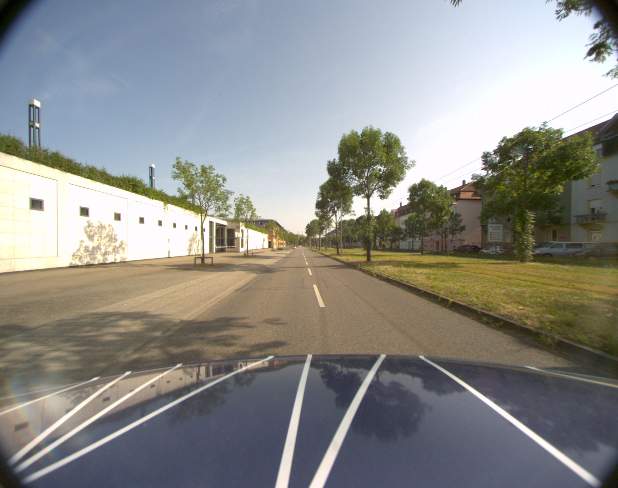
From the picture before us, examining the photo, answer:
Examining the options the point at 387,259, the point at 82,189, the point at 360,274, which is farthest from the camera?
the point at 387,259

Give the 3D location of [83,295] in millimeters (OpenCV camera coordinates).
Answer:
(-7281, 1579, 6954)

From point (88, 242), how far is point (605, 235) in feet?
168

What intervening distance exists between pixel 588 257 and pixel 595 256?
46 centimetres

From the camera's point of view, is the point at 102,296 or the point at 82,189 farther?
the point at 82,189

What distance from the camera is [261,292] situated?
7.81 meters

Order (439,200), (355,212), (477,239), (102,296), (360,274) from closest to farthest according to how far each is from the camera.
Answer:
1. (102,296)
2. (360,274)
3. (439,200)
4. (355,212)
5. (477,239)

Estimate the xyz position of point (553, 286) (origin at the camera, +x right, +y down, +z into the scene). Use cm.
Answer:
(863, 141, 771)

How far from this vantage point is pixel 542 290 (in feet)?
22.3

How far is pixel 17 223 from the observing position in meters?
10.2

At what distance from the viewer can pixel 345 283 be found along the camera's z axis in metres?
9.39

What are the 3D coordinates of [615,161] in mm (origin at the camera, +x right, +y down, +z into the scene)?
(35668, -9940, 25403)

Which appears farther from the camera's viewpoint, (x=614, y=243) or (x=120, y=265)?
(x=614, y=243)

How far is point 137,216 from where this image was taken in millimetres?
17863

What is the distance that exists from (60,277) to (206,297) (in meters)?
8.76

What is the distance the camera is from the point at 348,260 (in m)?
19.1

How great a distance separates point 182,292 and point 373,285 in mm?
7133

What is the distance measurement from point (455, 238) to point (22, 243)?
64.0m

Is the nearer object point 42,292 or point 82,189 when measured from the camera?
point 42,292

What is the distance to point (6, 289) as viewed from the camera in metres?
7.59

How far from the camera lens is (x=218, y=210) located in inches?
558

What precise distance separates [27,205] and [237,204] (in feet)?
58.7

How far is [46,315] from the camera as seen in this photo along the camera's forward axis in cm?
513
